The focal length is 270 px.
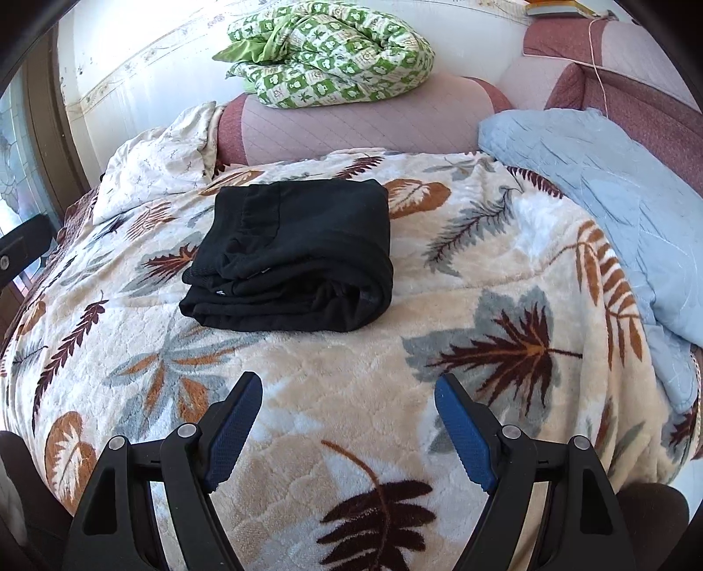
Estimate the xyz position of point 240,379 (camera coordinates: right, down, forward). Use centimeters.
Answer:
(-4.6, 3.3, 10.5)

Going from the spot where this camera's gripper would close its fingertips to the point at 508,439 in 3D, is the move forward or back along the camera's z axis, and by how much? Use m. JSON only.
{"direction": "back", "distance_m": 0.064}

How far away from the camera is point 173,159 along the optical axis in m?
0.459

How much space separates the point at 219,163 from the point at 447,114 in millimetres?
564

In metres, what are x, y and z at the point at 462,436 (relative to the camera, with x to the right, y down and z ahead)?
(0.041, 0.048, 0.082)

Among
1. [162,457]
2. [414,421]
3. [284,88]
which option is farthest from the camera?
[284,88]

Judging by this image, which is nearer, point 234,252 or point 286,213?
point 234,252

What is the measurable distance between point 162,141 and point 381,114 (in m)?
0.542

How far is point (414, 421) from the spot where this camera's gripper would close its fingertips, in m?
0.052

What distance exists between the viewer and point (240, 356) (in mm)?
187

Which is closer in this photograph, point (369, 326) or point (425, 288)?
point (369, 326)

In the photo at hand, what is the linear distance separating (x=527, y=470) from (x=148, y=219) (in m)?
0.630

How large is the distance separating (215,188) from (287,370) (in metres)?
0.464

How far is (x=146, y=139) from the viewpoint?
521mm

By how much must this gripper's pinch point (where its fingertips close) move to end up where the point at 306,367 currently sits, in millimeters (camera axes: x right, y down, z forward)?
(-28, 7, 46)

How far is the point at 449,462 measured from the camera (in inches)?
4.88

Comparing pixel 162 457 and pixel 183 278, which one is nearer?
pixel 162 457

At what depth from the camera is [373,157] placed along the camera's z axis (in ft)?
1.644

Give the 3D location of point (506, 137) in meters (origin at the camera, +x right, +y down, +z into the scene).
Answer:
(0.308, -0.321, 0.384)

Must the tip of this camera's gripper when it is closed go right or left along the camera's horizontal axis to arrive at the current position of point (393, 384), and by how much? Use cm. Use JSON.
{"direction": "right", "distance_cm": 2.7}

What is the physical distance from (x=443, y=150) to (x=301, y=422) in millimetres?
628

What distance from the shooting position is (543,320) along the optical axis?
18.2 centimetres

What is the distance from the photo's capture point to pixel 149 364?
0.185 meters

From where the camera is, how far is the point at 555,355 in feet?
0.517

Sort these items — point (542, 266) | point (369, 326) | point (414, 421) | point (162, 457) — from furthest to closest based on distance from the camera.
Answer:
1. point (542, 266)
2. point (369, 326)
3. point (414, 421)
4. point (162, 457)

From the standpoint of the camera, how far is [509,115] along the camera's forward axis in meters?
0.383

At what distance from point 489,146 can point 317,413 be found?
0.601m
